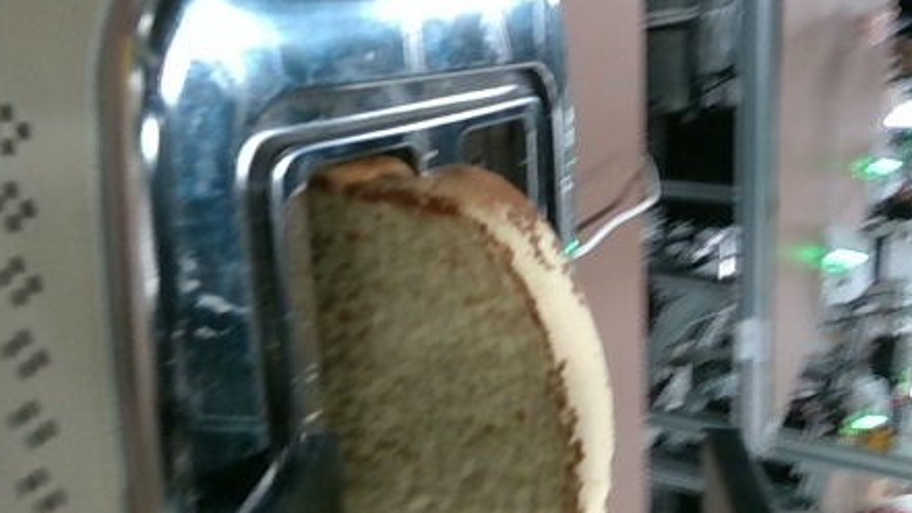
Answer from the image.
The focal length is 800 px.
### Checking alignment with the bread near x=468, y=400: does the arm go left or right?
Left.

